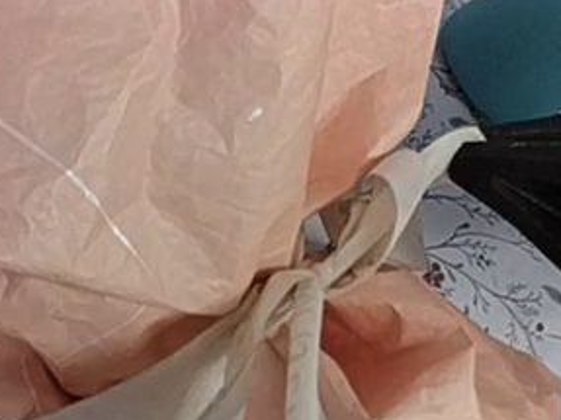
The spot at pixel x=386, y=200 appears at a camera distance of 6.1 inches.
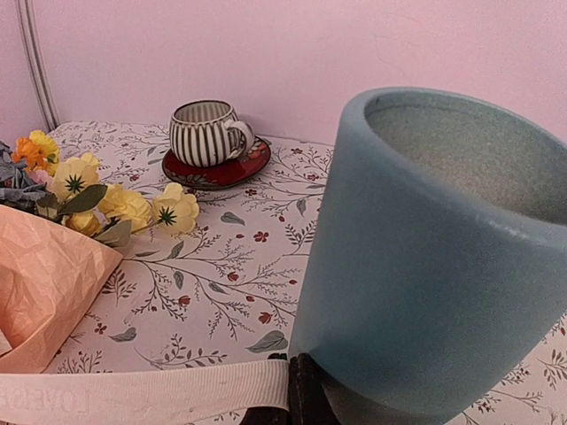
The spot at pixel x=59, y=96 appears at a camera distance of 22.2 inches.
